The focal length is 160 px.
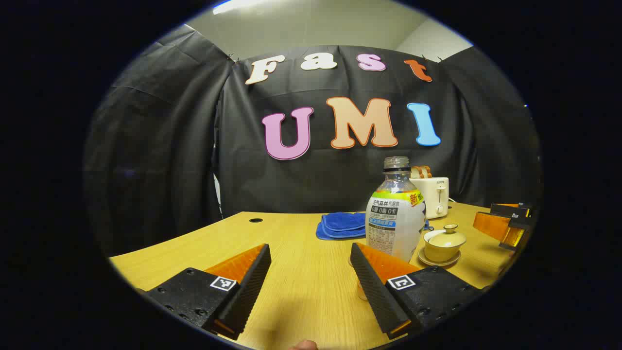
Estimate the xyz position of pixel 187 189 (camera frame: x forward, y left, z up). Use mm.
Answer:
(601, 624, -65)

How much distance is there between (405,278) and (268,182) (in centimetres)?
73.9

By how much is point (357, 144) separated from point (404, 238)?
666 millimetres

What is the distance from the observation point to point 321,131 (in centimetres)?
72.8

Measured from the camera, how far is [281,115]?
2.485 ft

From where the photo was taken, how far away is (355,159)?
72.2 centimetres

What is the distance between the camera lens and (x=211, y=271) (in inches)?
2.95

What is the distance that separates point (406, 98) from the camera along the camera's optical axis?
2.257ft

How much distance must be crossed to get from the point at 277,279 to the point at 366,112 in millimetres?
836

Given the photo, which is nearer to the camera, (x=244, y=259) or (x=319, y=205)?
(x=244, y=259)

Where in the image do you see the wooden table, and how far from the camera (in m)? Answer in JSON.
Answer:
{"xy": [301, 291], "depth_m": 0.168}

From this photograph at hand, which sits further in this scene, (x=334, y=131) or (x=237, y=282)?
(x=334, y=131)

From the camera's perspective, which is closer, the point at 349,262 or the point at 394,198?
the point at 394,198

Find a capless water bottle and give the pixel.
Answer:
[396,218]

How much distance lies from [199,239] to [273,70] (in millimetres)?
1079

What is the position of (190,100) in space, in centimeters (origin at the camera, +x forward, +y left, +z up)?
(59.0, 70.3, 51.2)

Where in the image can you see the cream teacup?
(442, 243)

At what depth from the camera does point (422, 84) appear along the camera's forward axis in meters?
0.651

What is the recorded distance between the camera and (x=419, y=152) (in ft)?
2.226

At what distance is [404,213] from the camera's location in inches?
4.63
